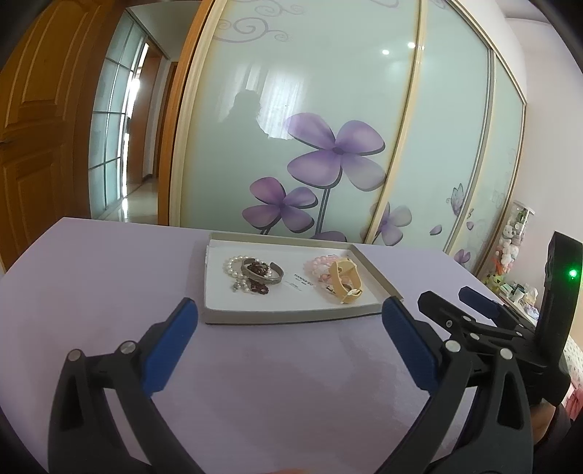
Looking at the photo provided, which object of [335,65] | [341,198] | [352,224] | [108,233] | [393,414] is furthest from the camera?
[352,224]

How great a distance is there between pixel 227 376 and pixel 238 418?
46 millimetres

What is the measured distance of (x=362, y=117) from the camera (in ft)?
2.392

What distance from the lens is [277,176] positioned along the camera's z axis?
2.507ft

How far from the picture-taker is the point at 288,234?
2.903 ft

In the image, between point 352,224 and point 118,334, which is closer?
point 118,334

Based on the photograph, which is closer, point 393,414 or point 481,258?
point 393,414

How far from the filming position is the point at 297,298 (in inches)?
12.48

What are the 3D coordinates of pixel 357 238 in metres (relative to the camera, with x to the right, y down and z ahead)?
(0.307, 0.002, 0.991)

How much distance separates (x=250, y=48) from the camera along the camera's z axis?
523 mm

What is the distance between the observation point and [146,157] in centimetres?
286.3

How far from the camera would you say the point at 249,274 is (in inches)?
12.51

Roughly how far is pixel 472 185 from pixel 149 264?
170.0cm

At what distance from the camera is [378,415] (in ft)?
0.533

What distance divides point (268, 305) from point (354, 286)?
15.6 cm

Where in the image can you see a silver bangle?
[263, 274]

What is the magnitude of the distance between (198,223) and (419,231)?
1.157m

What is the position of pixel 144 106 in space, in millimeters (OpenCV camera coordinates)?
(-2141, -1929, 2340)

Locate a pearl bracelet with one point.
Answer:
[233, 265]
